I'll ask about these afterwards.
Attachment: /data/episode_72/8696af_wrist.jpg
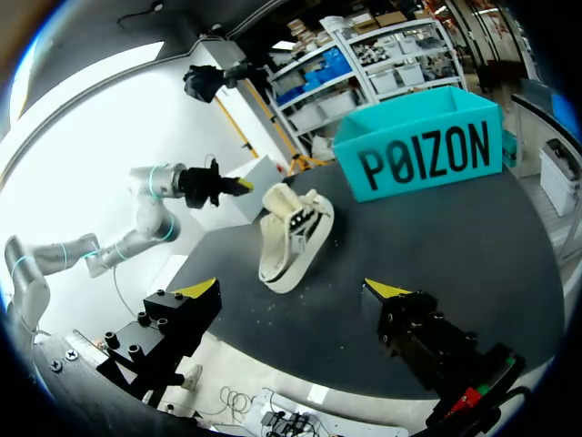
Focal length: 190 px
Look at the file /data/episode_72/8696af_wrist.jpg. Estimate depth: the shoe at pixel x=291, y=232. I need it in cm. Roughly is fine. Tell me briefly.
That's 37 cm.
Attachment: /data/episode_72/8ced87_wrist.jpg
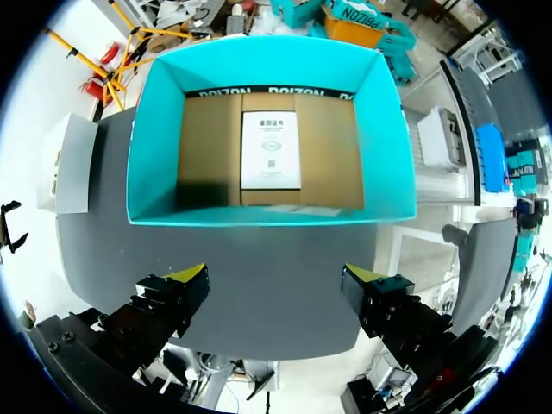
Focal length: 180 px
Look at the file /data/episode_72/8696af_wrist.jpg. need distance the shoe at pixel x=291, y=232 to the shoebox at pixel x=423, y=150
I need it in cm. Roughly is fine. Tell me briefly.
Roughly 31 cm in a straight line.
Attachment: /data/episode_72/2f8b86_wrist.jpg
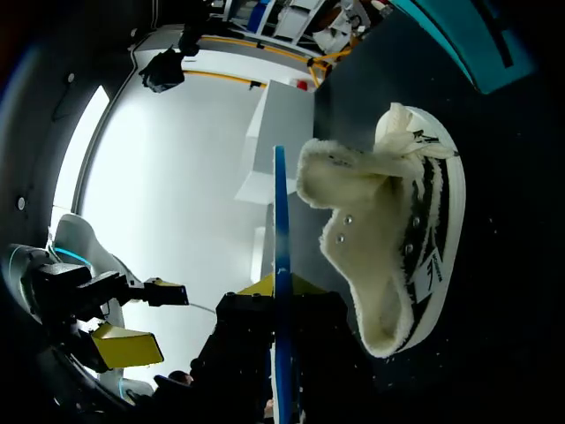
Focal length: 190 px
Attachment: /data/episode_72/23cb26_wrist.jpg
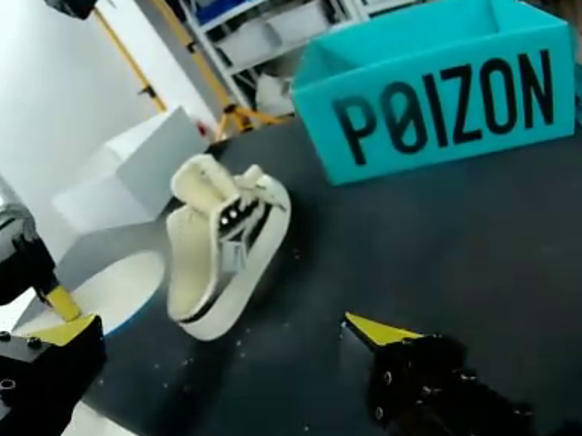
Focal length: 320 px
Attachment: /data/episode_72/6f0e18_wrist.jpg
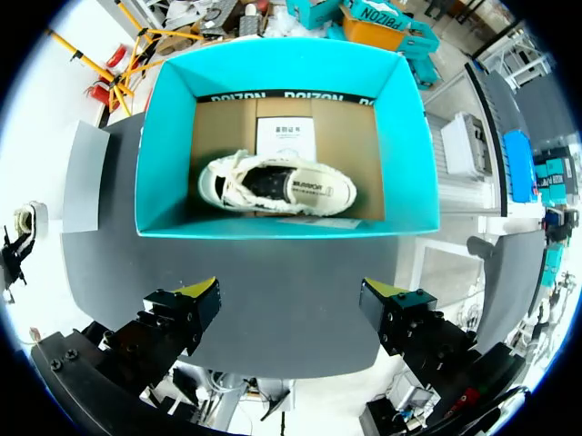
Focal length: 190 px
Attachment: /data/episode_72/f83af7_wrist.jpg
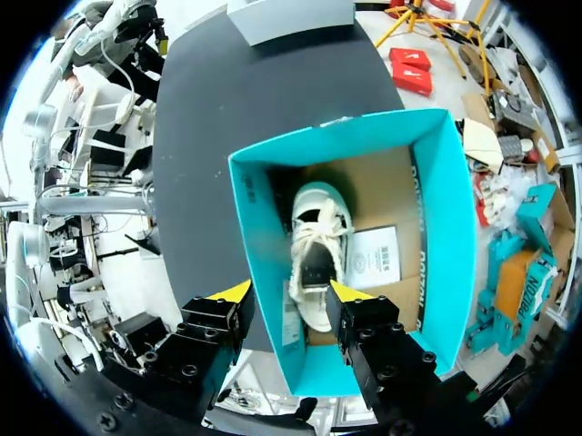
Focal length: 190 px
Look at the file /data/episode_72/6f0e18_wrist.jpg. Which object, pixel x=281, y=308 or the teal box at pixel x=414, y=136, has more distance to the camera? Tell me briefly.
Looks like pixel x=281, y=308.
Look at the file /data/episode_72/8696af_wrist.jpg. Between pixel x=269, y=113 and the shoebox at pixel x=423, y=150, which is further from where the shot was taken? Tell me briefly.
Looks like pixel x=269, y=113.
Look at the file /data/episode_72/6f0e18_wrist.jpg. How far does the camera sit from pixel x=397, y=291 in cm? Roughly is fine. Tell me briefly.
Close to 9 cm.
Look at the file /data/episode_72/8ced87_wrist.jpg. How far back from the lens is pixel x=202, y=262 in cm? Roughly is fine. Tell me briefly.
Looks like 35 cm.
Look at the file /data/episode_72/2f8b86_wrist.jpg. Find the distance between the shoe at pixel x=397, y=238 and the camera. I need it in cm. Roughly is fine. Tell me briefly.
The camera is 9 cm from the shoe at pixel x=397, y=238.
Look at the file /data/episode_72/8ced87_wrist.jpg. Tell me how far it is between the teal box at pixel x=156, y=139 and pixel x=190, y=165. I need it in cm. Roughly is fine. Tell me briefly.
About 10 cm, straight-line.
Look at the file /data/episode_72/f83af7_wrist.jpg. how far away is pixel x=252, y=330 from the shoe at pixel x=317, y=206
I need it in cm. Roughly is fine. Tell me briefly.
About 35 cm, straight-line.
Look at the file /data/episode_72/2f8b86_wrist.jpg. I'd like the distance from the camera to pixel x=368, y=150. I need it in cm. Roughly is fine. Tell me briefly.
Looks like 26 cm.
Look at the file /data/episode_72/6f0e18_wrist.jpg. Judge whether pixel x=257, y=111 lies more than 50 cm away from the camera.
No.
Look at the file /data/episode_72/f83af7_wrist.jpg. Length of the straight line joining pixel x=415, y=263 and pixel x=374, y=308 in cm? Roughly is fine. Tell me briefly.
Best guess: 31 cm.
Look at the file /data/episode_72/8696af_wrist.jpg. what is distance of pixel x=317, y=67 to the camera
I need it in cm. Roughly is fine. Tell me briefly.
It's 190 cm away.
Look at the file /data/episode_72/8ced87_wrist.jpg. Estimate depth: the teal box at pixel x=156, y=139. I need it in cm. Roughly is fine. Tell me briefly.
About 25 cm from the camera.
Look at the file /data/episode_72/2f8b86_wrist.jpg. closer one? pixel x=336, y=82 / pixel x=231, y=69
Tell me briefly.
The nearer one is pixel x=336, y=82.
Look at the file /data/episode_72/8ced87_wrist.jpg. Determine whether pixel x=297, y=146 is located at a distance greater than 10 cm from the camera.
Yes.
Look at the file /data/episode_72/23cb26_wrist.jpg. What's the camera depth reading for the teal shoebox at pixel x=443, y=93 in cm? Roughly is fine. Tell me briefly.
33 cm or so.
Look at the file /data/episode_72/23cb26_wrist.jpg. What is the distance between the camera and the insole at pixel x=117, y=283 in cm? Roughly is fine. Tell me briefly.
That's 52 cm.
